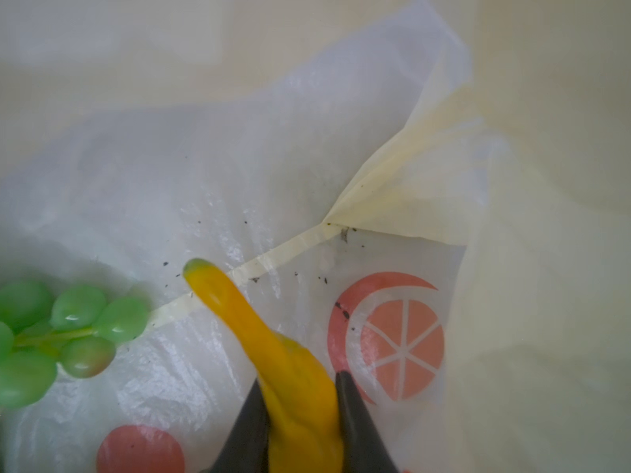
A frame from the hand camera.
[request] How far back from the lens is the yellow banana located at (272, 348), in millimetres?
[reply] 73 millimetres
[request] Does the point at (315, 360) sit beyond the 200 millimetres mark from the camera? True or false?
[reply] false
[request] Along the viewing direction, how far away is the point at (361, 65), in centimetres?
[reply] 12.9 centimetres
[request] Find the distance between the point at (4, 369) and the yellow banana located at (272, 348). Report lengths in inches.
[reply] 4.3 inches
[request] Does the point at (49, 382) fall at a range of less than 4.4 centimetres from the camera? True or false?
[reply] false
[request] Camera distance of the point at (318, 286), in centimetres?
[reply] 13.6 centimetres
